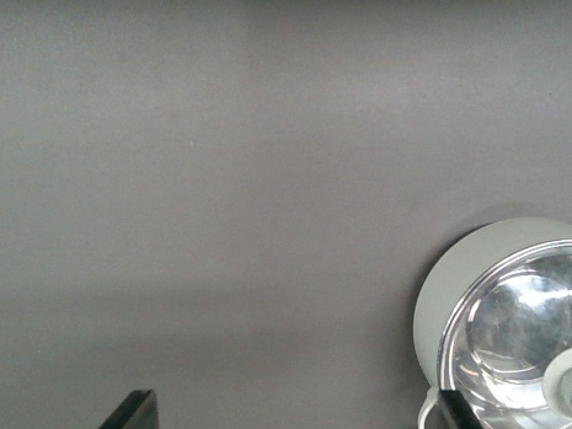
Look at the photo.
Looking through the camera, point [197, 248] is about 0.56 m away.
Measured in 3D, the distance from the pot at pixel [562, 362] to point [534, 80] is 0.30 m.
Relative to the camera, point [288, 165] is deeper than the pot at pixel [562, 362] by 0.15 m.
